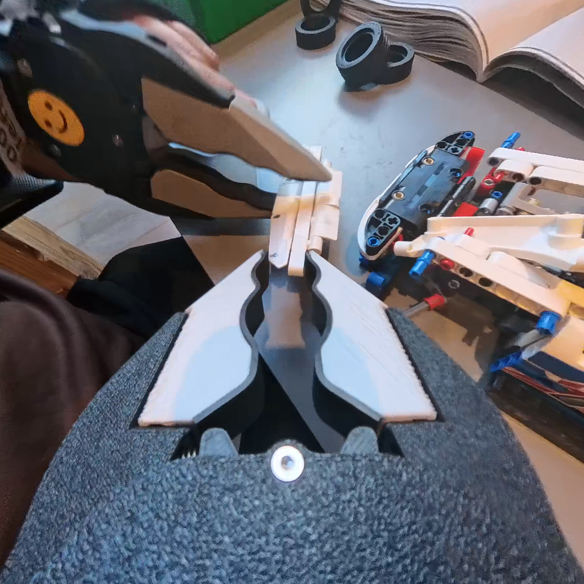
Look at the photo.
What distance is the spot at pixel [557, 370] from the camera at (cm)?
11.1 centimetres
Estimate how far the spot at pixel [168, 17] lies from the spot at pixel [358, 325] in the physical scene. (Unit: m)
0.195 metres
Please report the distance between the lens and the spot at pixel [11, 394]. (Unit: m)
0.152 metres
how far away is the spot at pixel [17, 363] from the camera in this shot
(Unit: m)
0.163 metres
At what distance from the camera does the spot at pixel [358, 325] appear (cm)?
9.0 centimetres
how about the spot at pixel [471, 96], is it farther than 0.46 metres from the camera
Nope
